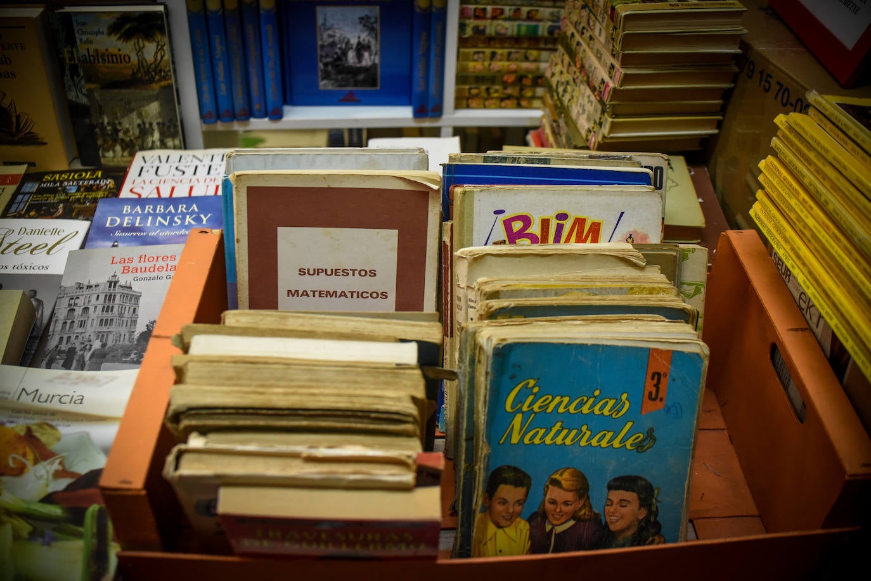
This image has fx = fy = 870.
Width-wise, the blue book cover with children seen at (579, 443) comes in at 0.164 m.
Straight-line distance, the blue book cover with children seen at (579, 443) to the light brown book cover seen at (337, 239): 0.225 m.
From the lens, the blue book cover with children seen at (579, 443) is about 0.548 m away.
